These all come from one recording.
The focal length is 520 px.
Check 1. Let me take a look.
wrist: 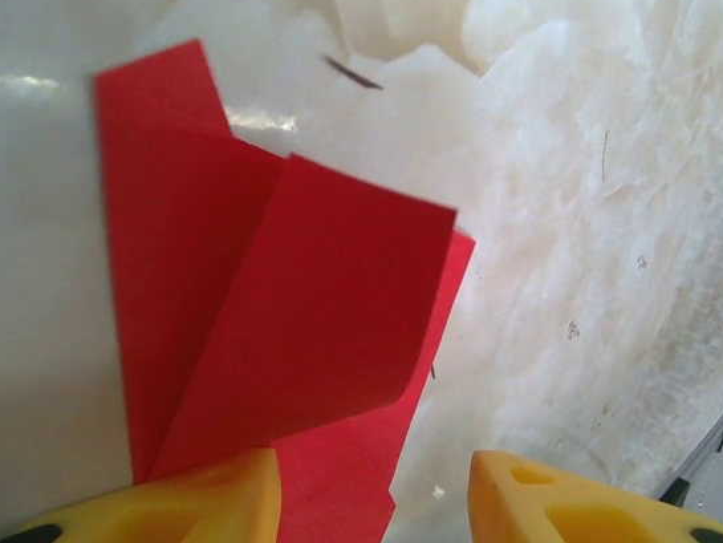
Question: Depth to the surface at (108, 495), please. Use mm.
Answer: 71

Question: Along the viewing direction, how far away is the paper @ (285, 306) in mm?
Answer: 83

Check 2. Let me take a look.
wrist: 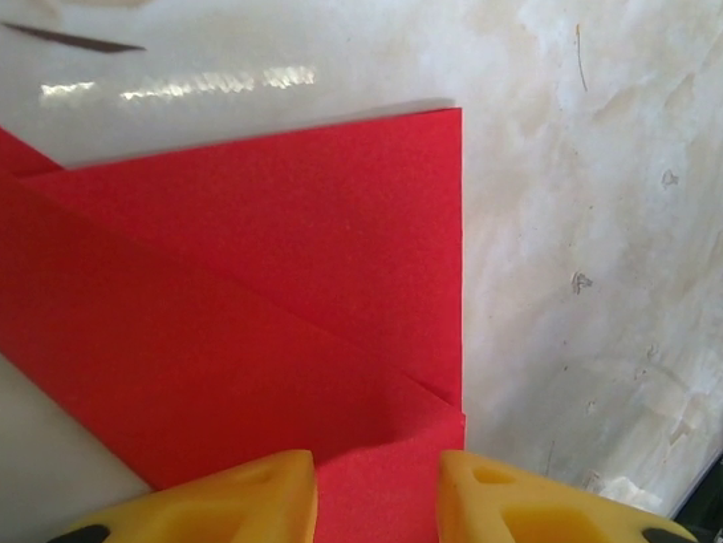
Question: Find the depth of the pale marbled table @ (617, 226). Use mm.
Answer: 147

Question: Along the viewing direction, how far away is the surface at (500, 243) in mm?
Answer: 112

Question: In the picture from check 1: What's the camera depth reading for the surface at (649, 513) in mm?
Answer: 66

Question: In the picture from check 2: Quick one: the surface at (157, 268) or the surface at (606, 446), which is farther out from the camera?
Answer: surface at (606, 446)

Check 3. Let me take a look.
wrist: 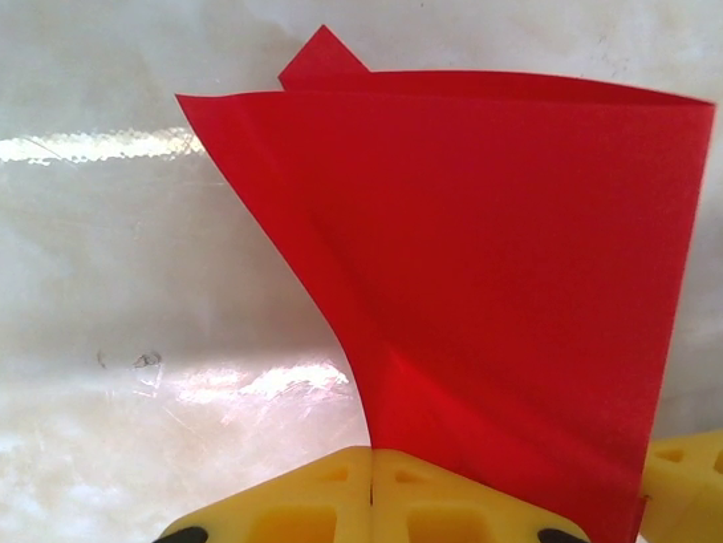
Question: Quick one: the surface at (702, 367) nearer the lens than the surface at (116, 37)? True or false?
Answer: False

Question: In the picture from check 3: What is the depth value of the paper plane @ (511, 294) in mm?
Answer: 97

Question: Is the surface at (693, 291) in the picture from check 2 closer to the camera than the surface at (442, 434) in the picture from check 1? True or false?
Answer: False

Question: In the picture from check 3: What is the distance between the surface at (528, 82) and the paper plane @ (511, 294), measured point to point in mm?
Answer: 48

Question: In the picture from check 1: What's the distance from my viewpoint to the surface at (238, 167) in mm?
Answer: 71

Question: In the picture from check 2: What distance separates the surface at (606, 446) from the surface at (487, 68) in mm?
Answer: 159

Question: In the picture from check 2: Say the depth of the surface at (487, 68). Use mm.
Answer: 95

